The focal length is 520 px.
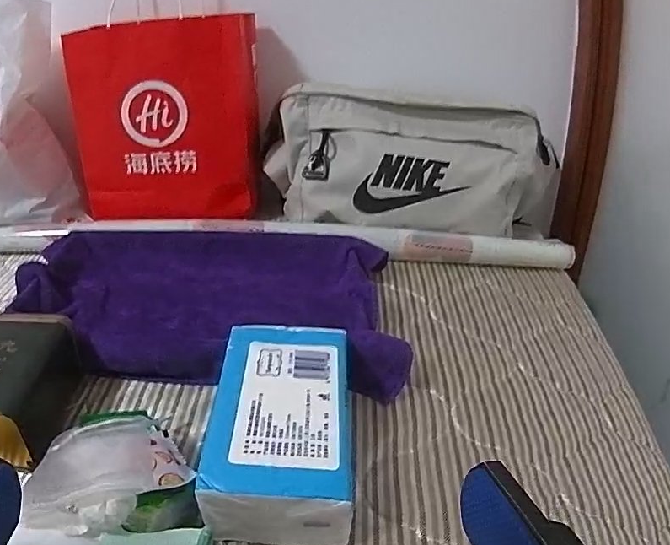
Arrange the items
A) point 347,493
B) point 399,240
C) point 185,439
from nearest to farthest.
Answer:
point 347,493 < point 185,439 < point 399,240

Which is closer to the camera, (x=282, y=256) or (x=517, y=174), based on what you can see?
(x=282, y=256)

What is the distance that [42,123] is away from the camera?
1.939 feet

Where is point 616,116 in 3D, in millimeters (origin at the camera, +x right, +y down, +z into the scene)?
(427, -234, 669)

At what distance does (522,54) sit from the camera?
69.5 centimetres

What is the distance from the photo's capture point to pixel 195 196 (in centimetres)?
65.0

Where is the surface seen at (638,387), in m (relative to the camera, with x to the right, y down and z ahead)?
(0.422, 0.143, 0.611)

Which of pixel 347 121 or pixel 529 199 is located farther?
pixel 529 199

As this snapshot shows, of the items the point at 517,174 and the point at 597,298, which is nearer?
the point at 517,174

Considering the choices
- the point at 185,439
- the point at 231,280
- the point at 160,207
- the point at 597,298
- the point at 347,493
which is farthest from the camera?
the point at 597,298

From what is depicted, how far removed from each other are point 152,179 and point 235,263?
0.182 metres

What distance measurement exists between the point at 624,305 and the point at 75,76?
0.797 m

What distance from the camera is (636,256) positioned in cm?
63.5

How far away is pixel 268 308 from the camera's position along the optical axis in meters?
0.506

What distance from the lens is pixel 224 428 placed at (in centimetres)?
30.1

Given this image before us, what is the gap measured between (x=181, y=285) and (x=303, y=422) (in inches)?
10.91

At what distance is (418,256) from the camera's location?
61.2 cm

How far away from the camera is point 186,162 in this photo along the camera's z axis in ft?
2.054

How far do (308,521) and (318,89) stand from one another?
50.1 cm

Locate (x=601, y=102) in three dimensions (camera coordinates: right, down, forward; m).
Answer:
(0.408, -0.255, 0.678)

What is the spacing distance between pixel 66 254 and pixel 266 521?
0.403 m

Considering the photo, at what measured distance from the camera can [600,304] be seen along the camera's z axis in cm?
73.3

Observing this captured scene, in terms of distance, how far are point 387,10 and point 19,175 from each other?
0.542 metres
